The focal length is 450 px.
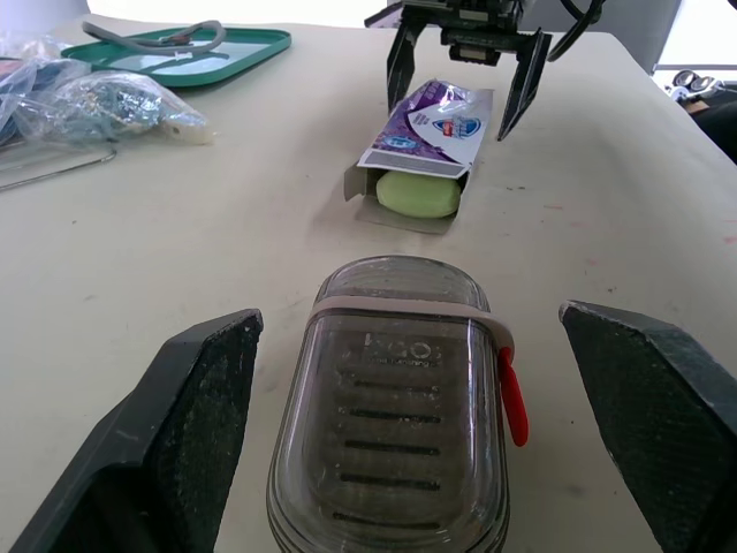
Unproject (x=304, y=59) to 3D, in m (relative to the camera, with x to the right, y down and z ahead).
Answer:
(-0.078, -0.259, 0.537)

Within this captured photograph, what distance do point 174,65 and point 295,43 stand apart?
0.550 ft

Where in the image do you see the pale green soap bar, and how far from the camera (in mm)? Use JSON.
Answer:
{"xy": [416, 192], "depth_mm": 249}

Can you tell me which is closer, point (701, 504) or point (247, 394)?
point (701, 504)

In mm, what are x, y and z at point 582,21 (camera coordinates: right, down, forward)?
(149, -180, 316)

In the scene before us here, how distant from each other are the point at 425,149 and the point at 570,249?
9.7cm

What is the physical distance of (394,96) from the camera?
1.123 ft

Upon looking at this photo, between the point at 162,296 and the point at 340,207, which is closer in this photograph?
the point at 162,296

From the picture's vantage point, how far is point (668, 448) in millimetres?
67

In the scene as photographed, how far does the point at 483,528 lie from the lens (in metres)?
0.100

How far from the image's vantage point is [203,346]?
0.243 feet

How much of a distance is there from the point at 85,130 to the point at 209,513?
0.369 m

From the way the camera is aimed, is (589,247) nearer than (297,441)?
No

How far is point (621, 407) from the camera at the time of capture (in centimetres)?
7.9

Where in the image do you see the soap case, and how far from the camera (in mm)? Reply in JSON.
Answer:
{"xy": [397, 438], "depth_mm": 114}

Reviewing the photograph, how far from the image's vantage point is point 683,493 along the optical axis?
0.212ft

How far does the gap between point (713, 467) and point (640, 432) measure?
0.014 meters

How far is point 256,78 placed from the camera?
0.485m

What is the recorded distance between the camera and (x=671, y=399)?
66 mm
